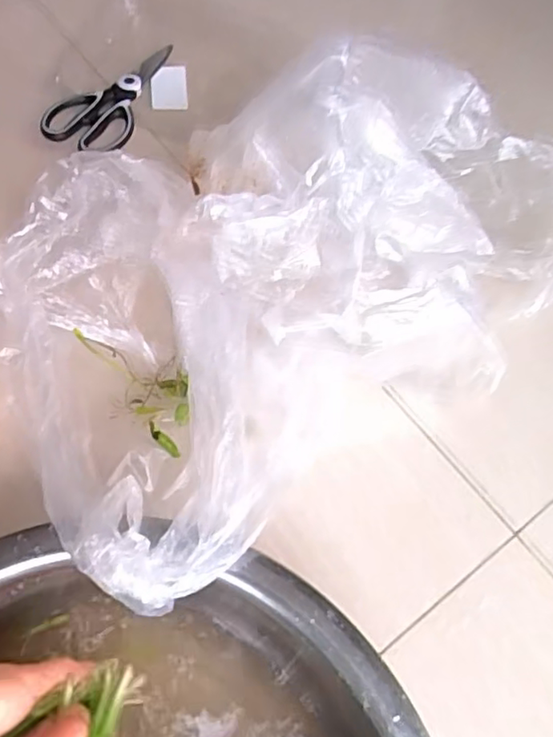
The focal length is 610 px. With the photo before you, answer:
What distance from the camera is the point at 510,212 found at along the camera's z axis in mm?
563

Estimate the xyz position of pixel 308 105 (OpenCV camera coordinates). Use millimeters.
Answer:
(17, -145, 335)

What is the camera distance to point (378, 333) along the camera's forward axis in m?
0.409

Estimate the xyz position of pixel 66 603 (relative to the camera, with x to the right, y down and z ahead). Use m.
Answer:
(-0.140, 0.155, 0.404)

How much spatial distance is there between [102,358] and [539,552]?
37.6 centimetres

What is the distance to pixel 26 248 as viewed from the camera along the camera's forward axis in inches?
17.34

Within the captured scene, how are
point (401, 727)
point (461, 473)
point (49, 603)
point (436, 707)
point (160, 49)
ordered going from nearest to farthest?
point (401, 727), point (49, 603), point (436, 707), point (461, 473), point (160, 49)

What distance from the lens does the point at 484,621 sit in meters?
0.466

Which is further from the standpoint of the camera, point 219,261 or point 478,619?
point 478,619

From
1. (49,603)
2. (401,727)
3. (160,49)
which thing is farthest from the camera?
(160,49)

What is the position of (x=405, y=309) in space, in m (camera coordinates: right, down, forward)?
(0.084, -0.040, 0.411)

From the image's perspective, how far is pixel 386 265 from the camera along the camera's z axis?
414mm

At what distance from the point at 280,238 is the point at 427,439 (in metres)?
0.240

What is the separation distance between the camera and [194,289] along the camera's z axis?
15.55 inches

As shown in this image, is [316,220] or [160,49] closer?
[316,220]

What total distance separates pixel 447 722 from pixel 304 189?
37.1 centimetres

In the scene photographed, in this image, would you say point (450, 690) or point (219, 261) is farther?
point (450, 690)

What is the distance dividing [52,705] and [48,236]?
0.311 meters

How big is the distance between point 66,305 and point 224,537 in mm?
256

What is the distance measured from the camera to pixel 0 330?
1.363 ft

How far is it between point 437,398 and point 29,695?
35.6 centimetres

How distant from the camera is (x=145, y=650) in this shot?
0.407 meters

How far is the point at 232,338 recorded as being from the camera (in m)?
0.390
